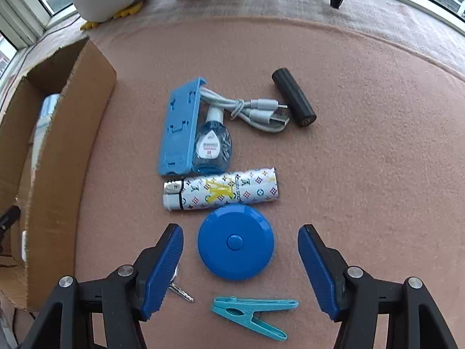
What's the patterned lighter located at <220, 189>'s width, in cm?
2.1 cm
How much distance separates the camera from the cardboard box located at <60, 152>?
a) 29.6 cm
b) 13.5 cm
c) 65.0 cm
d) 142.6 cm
b)
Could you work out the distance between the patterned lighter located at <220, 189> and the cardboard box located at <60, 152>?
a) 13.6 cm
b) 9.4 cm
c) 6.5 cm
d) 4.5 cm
a)
